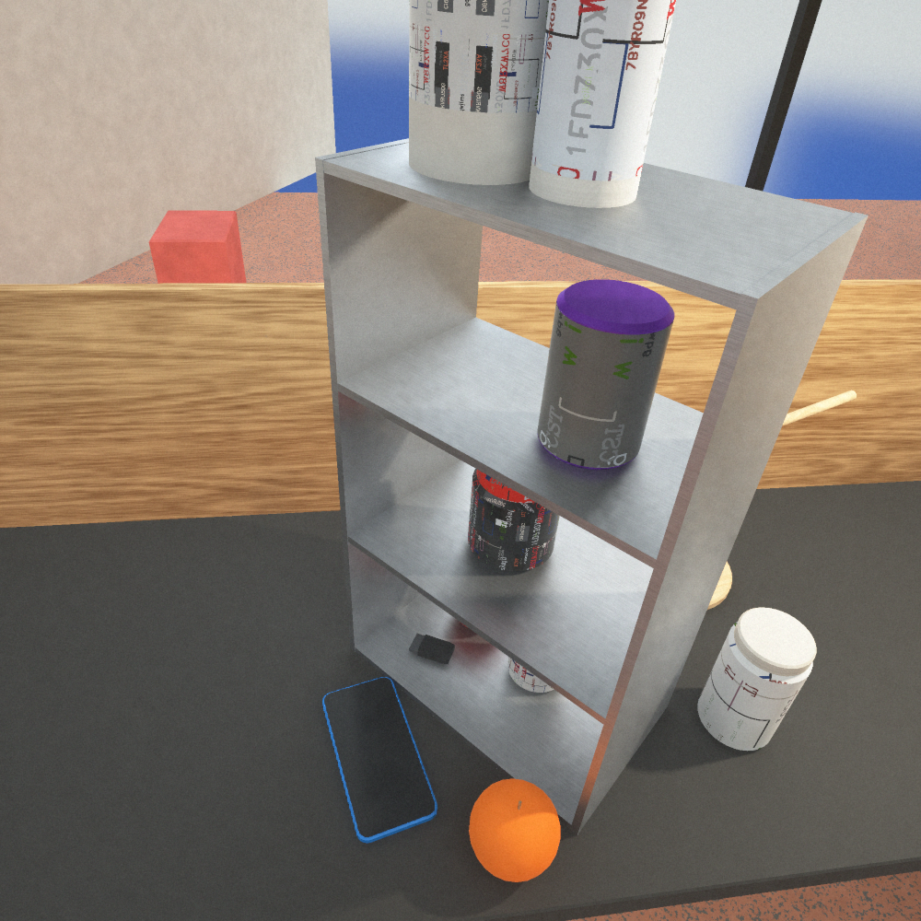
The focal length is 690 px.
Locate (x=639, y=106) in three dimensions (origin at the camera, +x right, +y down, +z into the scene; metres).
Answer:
(0.096, -0.189, 0.366)

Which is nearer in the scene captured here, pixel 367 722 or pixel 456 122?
pixel 456 122

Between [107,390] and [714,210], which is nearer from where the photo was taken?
[714,210]

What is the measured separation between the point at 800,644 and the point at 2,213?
11.119ft

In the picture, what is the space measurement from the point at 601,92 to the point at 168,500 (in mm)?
946

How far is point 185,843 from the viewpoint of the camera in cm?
58.7

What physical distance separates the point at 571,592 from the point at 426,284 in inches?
11.59

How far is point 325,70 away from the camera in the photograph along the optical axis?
481.8 centimetres

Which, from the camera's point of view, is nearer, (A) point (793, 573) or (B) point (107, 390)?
(A) point (793, 573)

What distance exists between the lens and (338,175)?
440 mm

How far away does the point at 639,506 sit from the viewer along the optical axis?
444 mm

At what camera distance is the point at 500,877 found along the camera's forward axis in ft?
1.81

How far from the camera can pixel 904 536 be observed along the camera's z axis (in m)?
0.95

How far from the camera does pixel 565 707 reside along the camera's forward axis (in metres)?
0.70

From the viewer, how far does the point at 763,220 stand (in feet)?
1.28

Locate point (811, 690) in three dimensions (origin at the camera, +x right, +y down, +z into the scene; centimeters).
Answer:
(38.1, 24.9, 74.3)

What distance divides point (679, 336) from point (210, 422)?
713 millimetres
